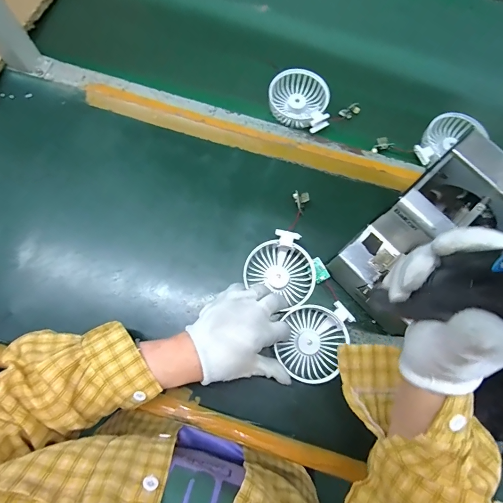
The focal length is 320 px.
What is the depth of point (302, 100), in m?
0.479
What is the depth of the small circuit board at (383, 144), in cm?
48.2
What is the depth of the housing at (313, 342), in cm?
39.7
